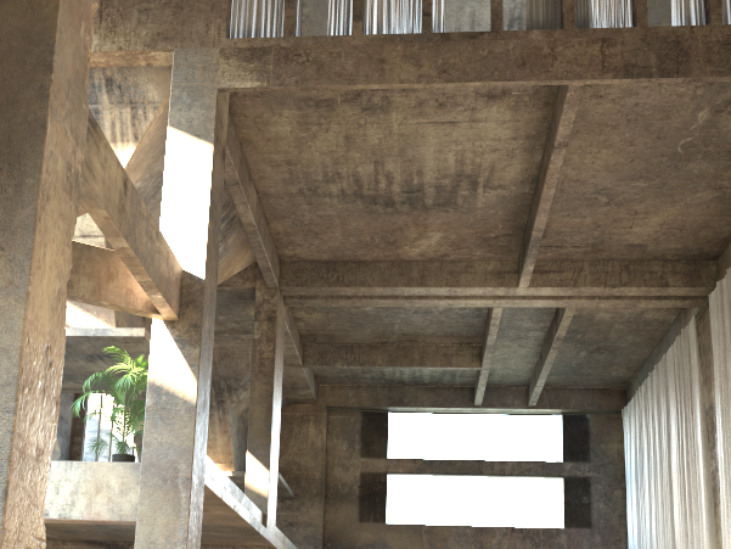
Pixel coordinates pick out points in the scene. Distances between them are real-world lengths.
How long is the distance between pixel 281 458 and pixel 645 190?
14.3 m

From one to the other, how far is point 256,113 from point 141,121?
1.75m

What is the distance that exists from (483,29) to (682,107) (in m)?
6.69

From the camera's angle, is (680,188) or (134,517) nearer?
(134,517)

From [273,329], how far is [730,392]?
8219mm

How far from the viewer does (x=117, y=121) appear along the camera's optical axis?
576 inches

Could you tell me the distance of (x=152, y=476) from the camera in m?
12.0

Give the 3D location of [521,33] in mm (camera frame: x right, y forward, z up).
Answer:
(1904, 13821, 2942)

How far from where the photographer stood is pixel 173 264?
12424 mm

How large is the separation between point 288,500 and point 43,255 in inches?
919

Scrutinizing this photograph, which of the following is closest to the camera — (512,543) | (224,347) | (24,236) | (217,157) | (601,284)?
(24,236)

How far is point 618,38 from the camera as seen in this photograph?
13.7 m

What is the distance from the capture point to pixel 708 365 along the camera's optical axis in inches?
814

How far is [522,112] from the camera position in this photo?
15442 millimetres

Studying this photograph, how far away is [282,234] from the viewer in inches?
771

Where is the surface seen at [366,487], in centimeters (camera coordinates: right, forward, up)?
(4, 2858, -575)

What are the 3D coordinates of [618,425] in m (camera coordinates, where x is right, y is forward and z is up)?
(6.76, 28.86, -4.06)

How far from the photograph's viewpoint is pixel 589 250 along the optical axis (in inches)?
788

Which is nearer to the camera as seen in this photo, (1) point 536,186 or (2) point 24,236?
(2) point 24,236

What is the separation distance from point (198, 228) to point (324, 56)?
273cm

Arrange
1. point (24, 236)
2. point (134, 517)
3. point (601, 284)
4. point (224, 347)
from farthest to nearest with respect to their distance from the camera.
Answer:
point (224, 347)
point (601, 284)
point (134, 517)
point (24, 236)

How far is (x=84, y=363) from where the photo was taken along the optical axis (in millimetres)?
16250

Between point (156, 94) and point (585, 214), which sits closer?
point (156, 94)
